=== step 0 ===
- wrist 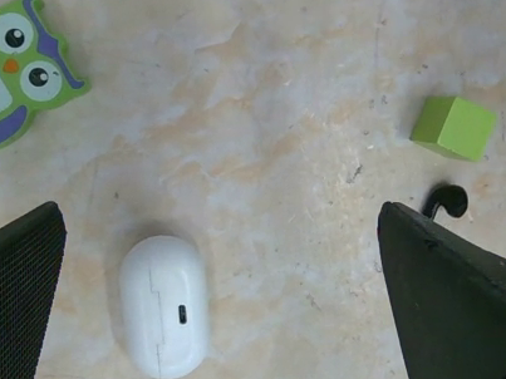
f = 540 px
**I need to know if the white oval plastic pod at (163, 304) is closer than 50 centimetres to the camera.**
Yes.

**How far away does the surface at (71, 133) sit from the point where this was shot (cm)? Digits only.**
25.0

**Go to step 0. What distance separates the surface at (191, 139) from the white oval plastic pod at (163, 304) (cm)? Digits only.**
7.8

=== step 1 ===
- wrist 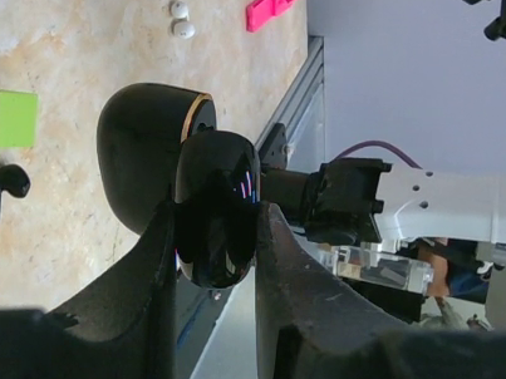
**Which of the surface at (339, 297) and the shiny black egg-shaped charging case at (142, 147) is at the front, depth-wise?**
surface at (339, 297)

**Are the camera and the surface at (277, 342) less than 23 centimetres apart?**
Yes.

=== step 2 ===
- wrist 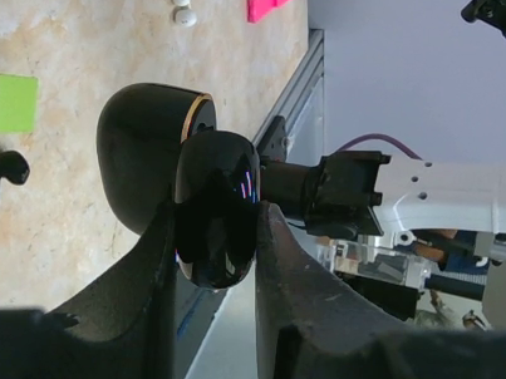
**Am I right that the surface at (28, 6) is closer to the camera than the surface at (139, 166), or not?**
No.

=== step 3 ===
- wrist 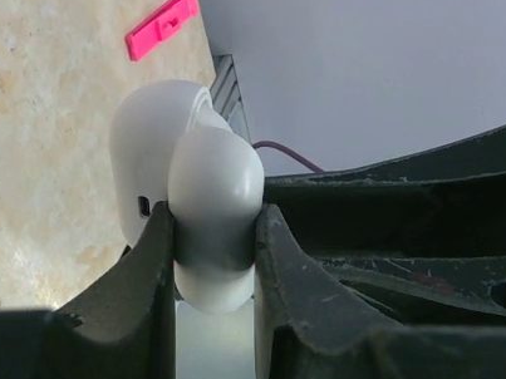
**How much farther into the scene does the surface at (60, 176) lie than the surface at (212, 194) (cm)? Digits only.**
29.0

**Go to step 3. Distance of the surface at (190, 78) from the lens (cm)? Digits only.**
66.9

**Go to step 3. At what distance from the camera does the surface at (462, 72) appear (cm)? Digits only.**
74.7

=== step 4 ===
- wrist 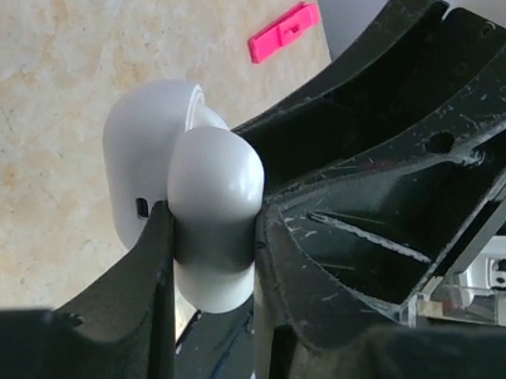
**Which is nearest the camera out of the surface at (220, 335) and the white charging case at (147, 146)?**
white charging case at (147, 146)

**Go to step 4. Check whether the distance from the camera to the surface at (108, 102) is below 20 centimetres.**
No.

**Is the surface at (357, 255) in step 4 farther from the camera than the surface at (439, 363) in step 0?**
Yes.

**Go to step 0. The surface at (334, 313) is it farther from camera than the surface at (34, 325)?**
Yes.

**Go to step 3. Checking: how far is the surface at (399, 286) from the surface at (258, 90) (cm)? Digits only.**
70.4

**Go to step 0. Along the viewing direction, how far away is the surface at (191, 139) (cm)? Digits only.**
26.2

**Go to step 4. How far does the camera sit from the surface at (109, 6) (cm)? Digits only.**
37.4

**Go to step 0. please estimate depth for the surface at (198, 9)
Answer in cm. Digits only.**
25.4

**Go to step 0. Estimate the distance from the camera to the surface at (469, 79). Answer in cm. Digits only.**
29.0

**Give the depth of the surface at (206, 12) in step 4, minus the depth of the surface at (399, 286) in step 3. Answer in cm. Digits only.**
32.5

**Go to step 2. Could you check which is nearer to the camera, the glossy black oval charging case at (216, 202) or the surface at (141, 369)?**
surface at (141, 369)

